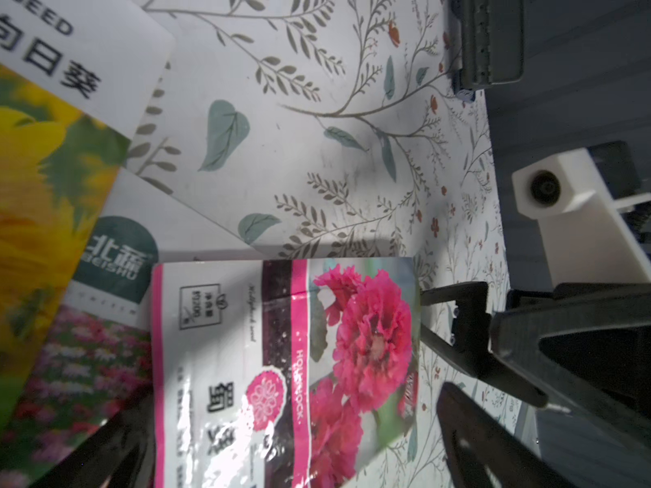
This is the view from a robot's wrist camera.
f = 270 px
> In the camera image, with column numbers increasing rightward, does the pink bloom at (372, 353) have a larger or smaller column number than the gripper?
larger
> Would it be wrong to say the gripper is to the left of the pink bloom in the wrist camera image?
no
